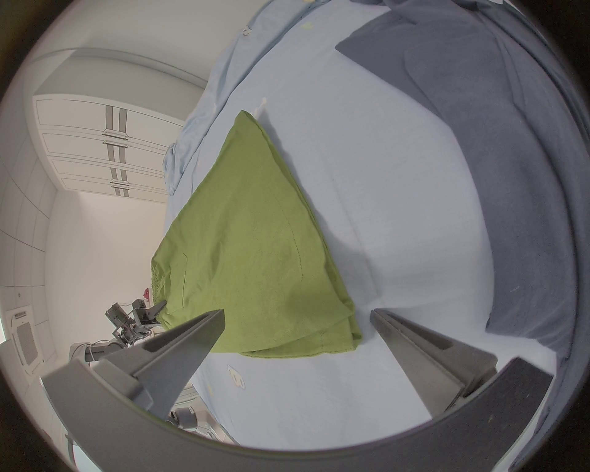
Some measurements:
Is distance camera to the surface at (390,226) smaller than 44 mm?

No.

I'd like the distance from the camera to the surface at (306,286). Use millimeters.

Around 102 mm.

From the surface at (281,246), how far is the surface at (306,286)? Use millimeters.

Around 41 mm, point to point.

Work out how far the surface at (398,367) is from the camera's viewpoint. Use millimeters.

Estimated at 66 mm.

How far apart, point to point, are the surface at (230,117) and the surface at (390,226)? Use millimeters.

Estimated: 373 mm.

Which is further into the scene, the surface at (230,117) or the surface at (221,243)?

The surface at (230,117) sits farther back.

